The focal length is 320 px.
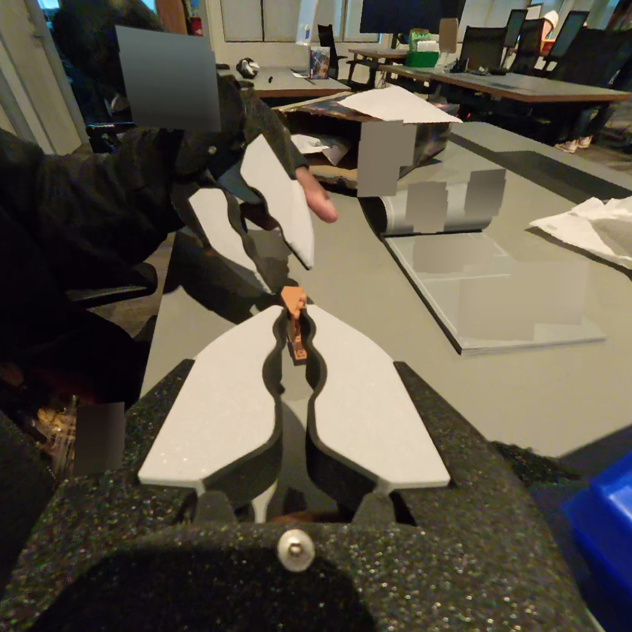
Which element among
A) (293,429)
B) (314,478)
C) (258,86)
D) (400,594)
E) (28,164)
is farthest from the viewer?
(258,86)

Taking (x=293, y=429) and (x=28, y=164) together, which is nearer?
(x=293, y=429)

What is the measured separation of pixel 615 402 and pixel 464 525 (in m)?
0.24

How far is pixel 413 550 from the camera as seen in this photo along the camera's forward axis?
0.05 m

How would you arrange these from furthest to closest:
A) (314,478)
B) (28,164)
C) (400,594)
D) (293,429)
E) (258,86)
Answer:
(258,86) > (28,164) > (293,429) > (314,478) > (400,594)

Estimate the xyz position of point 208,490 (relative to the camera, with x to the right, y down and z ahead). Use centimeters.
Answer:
(-2.2, 3.5, 5.9)

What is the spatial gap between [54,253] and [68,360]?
5.69 inches

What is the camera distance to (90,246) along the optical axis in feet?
1.06

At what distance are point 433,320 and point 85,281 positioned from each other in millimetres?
390

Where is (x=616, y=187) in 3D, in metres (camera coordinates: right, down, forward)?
(0.474, -0.199, 0.555)

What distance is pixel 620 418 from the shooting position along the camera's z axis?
0.713 feet

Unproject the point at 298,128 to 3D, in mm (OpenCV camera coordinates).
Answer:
(-38, -343, 609)

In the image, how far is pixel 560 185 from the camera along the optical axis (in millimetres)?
557

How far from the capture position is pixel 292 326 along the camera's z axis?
137 mm

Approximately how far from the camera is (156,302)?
1.43 meters

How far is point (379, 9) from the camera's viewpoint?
490.0 cm

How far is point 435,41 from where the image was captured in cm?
367.5

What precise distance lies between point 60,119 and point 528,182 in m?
4.14

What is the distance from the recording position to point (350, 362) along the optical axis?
0.10 meters

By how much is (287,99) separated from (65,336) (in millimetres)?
1918

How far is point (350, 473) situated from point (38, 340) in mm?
284

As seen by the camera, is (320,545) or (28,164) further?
(28,164)
